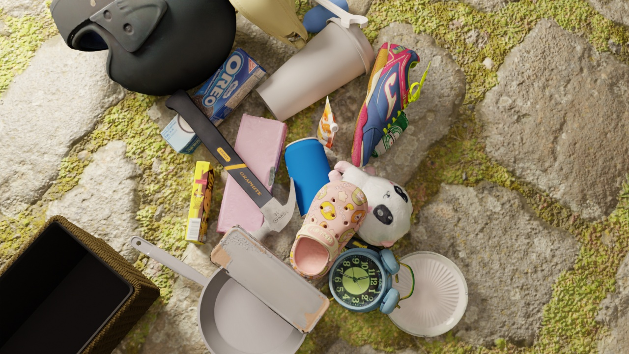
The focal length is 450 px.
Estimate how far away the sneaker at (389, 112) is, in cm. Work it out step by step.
Opposite edges: (403, 46), (363, 166)
True size parallel to the image plane ≈ 23.0 cm
Apparent size = √((403 − 363)² + (166 − 46)²) = 126 px
Distance = focal length × true size / apparent size = 450 × 23.0 / 126 = 82.1 cm
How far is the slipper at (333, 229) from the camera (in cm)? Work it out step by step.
Opposite edges: (351, 183), (304, 277)
True size parallel to the image plane ≈ 17.7 cm
Apparent size = √((351 − 304)² + (277 − 183)²) = 105 px
Distance = focal length × true size / apparent size = 450 × 17.7 / 105 = 75.9 cm
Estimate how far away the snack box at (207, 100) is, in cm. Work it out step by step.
Opposite edges: (253, 59), (172, 148)
True size parallel to the image plane ≈ 23.0 cm
Apparent size = √((253 − 172)² + (148 − 59)²) = 120 px
Distance = focal length × true size / apparent size = 450 × 23.0 / 120 = 86.2 cm
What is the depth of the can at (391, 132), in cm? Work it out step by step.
Opposite edges: (405, 114), (373, 157)
True size parallel to the image plane ≈ 10.6 cm
Apparent size = √((405 − 373)² + (157 − 114)²) = 54 px
Distance = focal length × true size / apparent size = 450 × 10.6 / 54 = 88.3 cm
